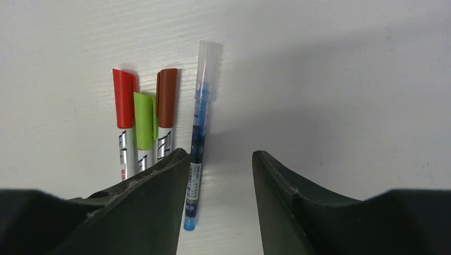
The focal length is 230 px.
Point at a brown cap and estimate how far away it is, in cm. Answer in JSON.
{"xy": [166, 77], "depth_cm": 15.8}
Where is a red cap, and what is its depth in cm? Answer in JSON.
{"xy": [124, 79], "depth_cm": 15.9}
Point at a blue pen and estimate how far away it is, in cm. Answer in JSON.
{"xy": [210, 49], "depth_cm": 16.1}
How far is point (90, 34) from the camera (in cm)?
16.3
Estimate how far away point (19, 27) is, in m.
0.164
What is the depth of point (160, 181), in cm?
9.0
